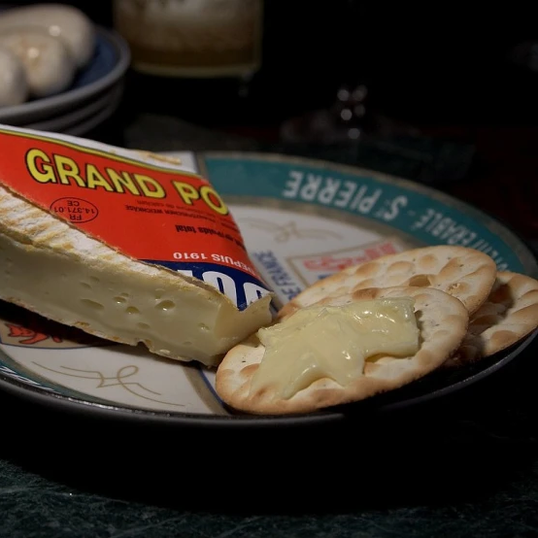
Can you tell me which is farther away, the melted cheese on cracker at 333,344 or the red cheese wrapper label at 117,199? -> red cheese wrapper label
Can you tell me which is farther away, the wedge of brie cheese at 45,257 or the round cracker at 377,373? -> wedge of brie cheese
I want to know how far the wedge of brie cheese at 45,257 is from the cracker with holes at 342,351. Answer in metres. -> 0.094
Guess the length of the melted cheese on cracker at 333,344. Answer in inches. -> 1.6
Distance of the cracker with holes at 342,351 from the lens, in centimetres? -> 30.6
